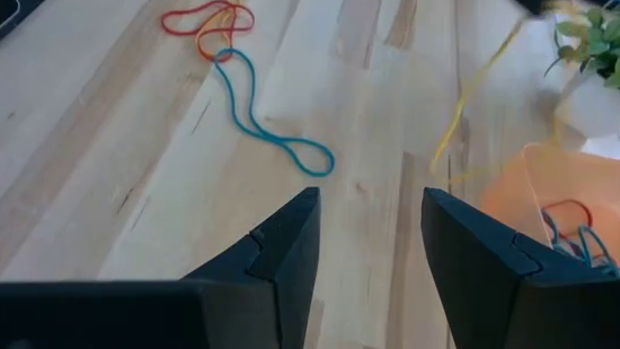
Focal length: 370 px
distance from fingertips to the orange bin at (568, 183)?
1. 0.161 m 2. 0.284 m
2
